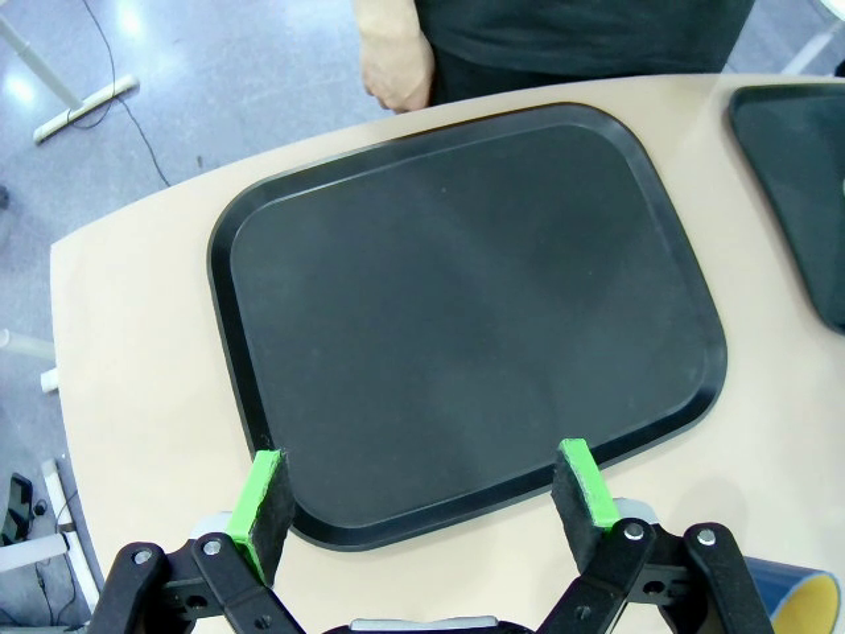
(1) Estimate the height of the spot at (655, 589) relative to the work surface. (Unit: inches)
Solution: 8.6 in
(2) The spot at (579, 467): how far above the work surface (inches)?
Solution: 7.6 in
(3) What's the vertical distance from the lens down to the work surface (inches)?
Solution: 12.4 in
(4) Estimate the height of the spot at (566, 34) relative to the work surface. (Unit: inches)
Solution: 0.9 in
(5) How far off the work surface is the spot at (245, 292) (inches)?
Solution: 0.0 in
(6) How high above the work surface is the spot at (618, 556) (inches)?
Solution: 8.8 in
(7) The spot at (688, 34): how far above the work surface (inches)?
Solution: 1.7 in
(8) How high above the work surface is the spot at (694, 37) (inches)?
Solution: 1.5 in
